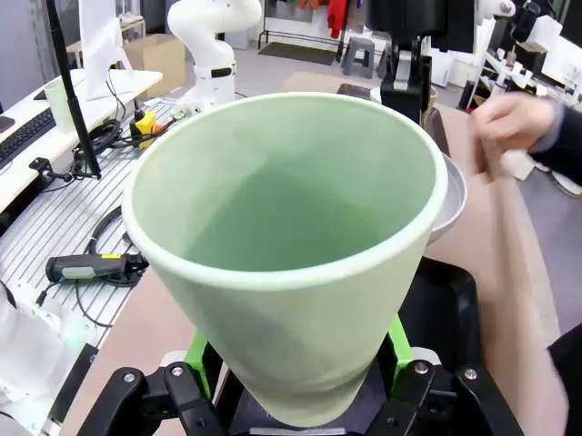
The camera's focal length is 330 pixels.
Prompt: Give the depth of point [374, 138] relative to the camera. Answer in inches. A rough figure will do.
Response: 4

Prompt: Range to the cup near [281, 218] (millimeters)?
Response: 132

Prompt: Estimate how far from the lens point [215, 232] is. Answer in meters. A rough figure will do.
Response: 0.12

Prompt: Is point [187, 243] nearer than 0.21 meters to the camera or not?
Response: Yep.

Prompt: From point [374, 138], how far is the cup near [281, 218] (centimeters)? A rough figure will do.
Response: 5

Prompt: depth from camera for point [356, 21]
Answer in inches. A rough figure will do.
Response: 139

